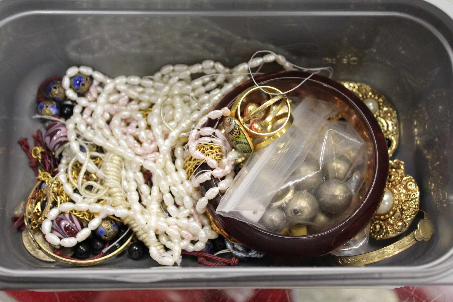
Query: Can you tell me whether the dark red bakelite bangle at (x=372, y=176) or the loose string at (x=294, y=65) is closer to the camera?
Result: dark red bakelite bangle
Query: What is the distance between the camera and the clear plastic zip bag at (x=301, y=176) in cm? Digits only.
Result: 20.8
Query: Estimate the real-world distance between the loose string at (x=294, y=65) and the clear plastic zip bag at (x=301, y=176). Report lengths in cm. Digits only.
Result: 6.1
